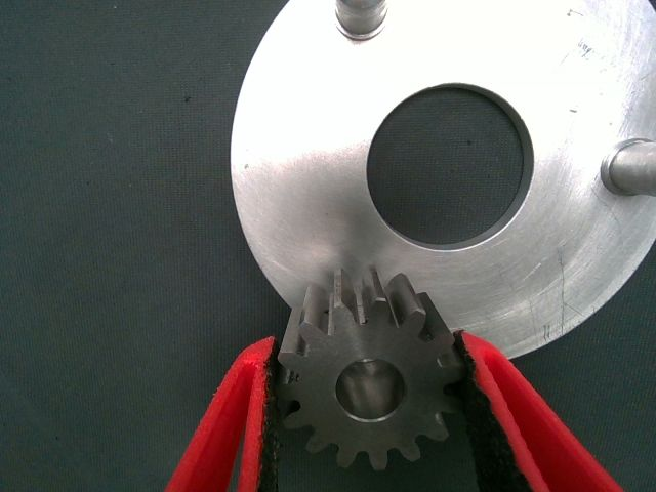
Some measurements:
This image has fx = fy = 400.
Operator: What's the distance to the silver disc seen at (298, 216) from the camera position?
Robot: 5.1 inches
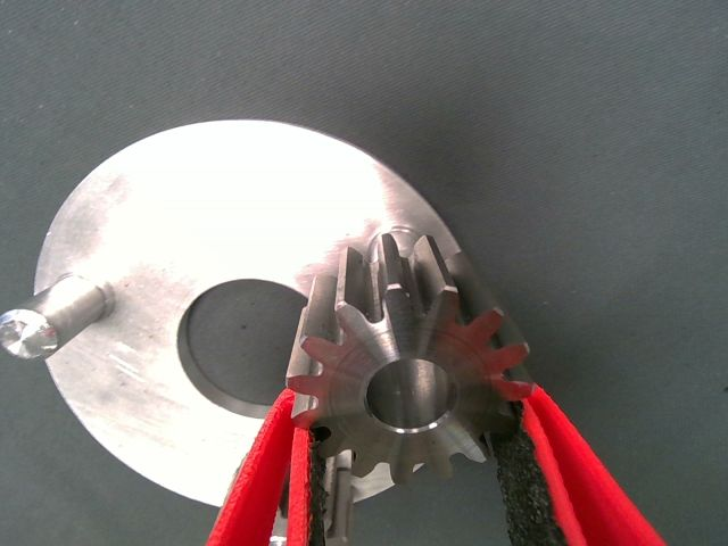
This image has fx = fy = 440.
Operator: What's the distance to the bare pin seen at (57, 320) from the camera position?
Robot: 4.3 inches
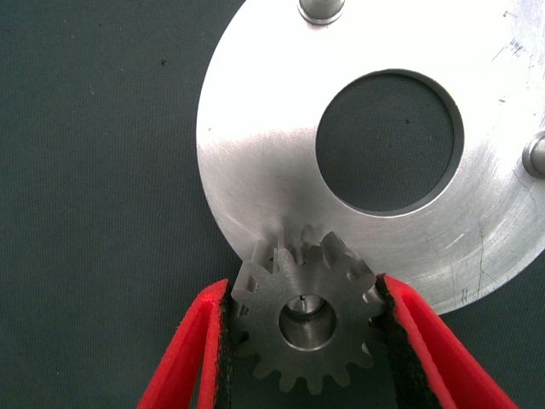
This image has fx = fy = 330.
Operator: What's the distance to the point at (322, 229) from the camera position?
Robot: 5.0 inches
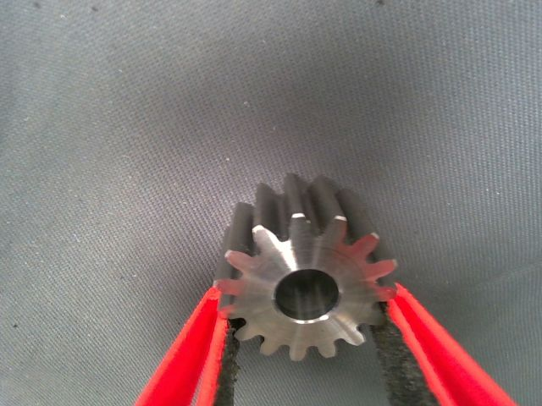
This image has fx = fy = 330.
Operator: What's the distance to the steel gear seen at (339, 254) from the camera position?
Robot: 2.8 inches
